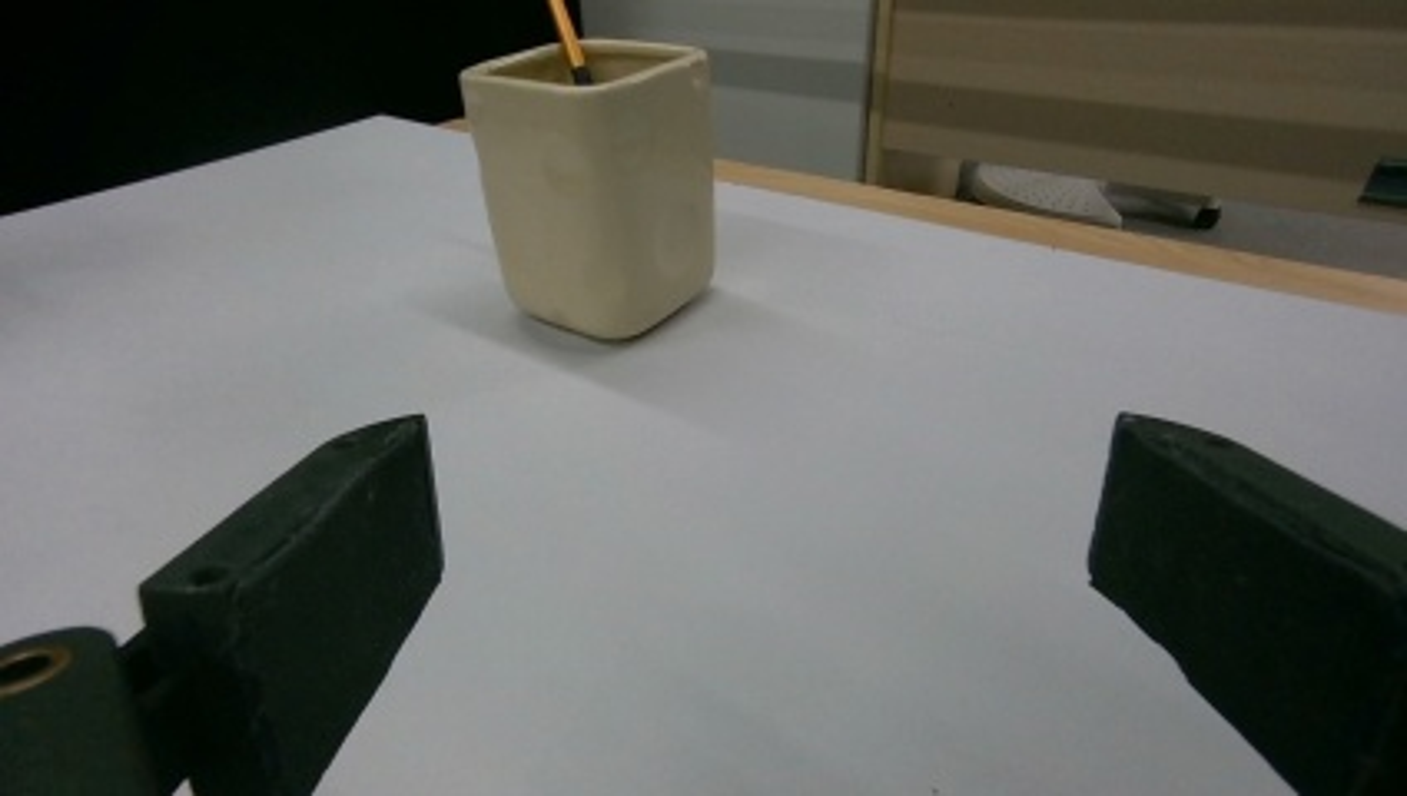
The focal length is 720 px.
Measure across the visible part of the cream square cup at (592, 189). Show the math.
Actual span: about 9.5 cm
Edge pixels: (482, 189), (711, 189)
Apparent span = 711 - 482 = 229 px
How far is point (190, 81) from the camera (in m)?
1.085
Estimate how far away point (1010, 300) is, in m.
0.334
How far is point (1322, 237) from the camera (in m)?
1.753
